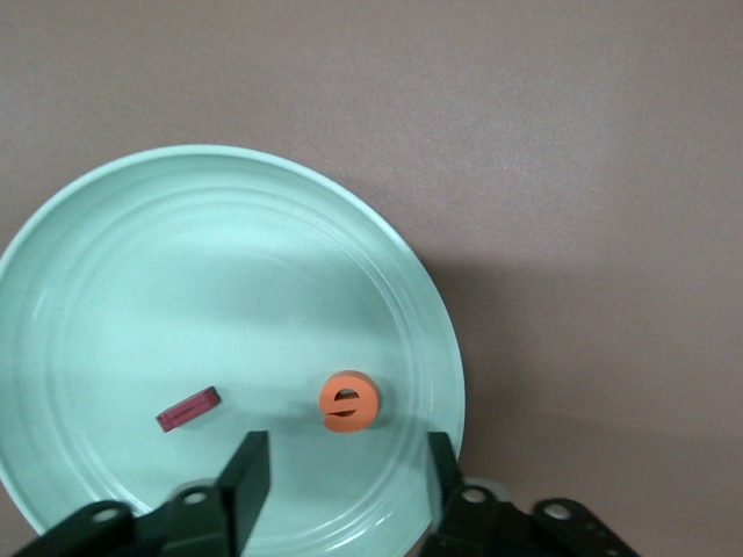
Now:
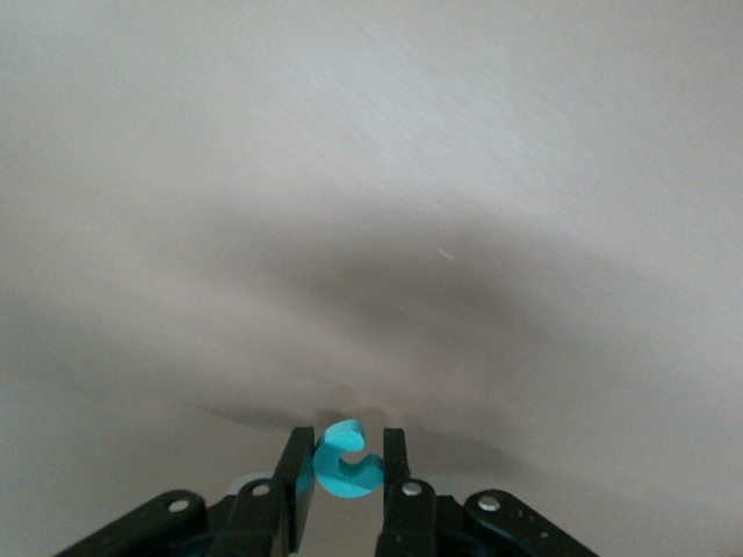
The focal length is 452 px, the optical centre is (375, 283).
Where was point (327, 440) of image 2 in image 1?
moved
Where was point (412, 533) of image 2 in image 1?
on the gripper
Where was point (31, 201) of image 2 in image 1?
[592, 282]
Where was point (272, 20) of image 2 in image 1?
out of view
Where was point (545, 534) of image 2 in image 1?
on the gripper
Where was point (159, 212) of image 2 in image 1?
[723, 259]
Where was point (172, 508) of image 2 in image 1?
on the gripper
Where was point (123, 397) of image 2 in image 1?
[699, 441]
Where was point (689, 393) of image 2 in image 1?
out of view
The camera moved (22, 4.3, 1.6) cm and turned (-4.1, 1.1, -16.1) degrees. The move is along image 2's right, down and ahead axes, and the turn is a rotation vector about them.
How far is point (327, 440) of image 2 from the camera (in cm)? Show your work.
Same point in image 1: it moved, so can't triangulate
Depth ≈ 14.4 cm
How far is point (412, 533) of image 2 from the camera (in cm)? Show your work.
Same point in image 1: it moves with the camera, so can't triangulate
Depth ≈ 9.3 cm
